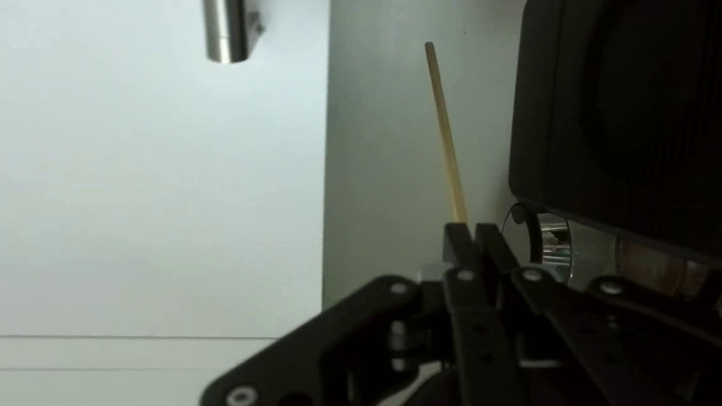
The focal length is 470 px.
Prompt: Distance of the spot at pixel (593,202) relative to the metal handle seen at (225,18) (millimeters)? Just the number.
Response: 206

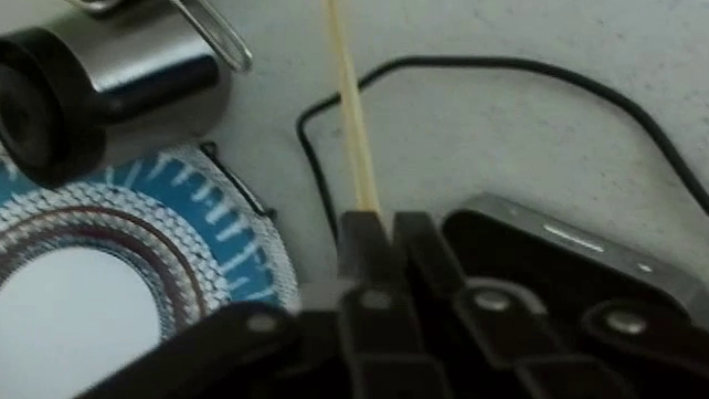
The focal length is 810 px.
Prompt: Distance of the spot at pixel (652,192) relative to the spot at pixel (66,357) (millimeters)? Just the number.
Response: 490

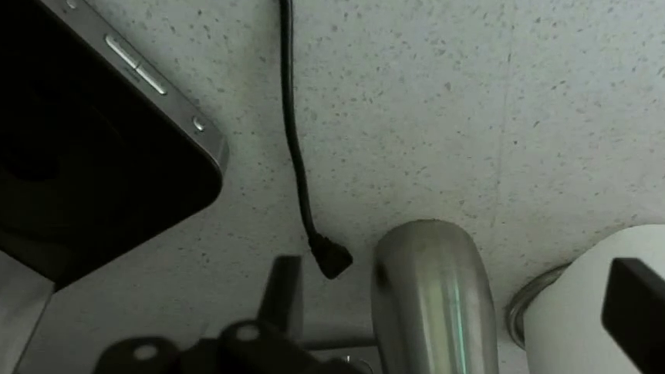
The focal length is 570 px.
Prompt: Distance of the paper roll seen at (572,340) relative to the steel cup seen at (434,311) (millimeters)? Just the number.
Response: 114

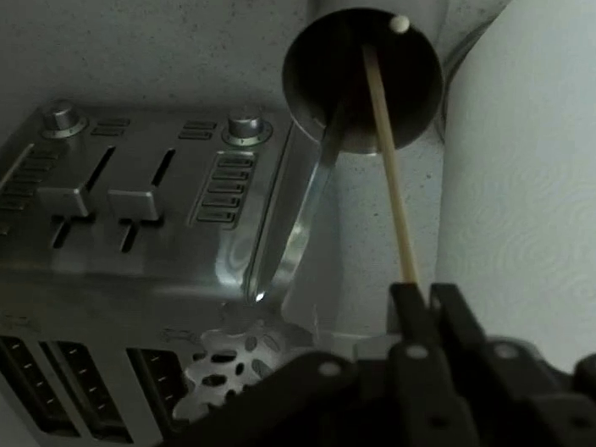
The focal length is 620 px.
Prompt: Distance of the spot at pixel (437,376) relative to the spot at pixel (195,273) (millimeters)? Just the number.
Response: 270

